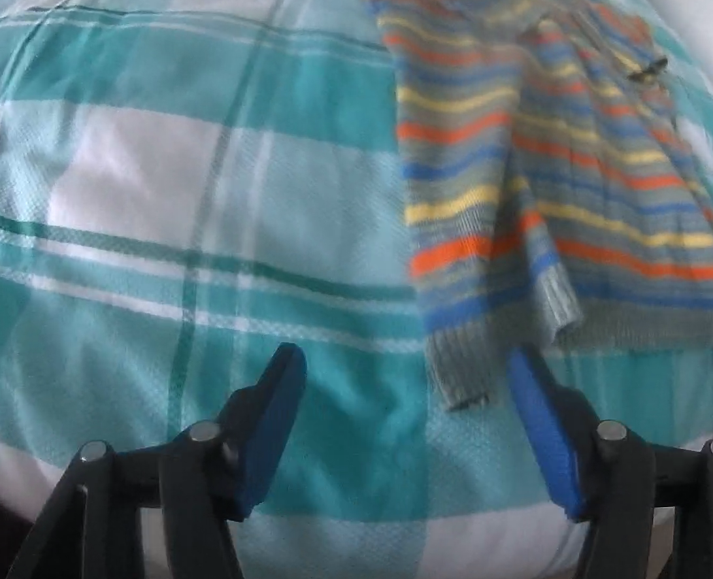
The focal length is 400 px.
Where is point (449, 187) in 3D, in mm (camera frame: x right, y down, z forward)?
(44, -49, 187)

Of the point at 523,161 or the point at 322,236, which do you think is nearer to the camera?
the point at 322,236

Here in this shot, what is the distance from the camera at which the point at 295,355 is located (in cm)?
11.2

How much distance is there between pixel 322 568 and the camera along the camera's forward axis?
0.398 ft

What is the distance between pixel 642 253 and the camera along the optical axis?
0.21 meters

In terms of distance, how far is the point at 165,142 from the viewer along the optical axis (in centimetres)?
16.3

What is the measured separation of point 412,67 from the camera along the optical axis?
21.3cm

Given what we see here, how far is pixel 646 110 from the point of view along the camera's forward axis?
284mm

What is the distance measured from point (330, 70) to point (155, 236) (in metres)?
0.13

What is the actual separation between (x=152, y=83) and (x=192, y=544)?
0.672ft

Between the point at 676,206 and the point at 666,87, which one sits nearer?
the point at 676,206

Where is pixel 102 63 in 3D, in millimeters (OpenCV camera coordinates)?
(-148, -119, 167)

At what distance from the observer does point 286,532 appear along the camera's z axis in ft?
0.40

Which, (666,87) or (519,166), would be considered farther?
(666,87)

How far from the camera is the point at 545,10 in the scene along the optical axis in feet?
0.98

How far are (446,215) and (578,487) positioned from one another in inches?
5.48

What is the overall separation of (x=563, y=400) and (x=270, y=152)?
156mm

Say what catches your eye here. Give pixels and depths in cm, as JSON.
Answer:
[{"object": "teal-and-white checked bed cover", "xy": [149, 140], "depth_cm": 16.1}, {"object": "small striped sweater", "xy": [542, 154], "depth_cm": 21.4}]
